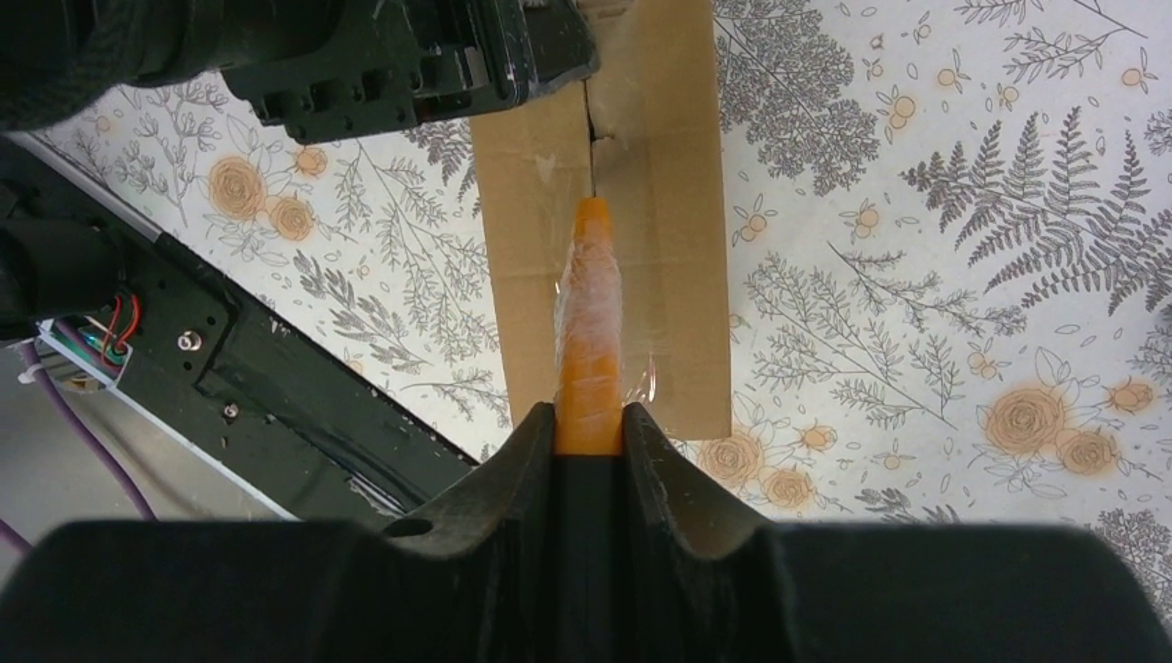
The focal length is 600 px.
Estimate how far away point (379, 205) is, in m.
0.371
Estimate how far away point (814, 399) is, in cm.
36.3
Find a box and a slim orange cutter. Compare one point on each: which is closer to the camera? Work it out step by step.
Box: at (665, 207), depth ≈ 23.1 cm
Slim orange cutter: at (589, 333), depth ≈ 13.1 cm
Depths: 13.1 < 23.1
Closer: slim orange cutter
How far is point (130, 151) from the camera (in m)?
0.385
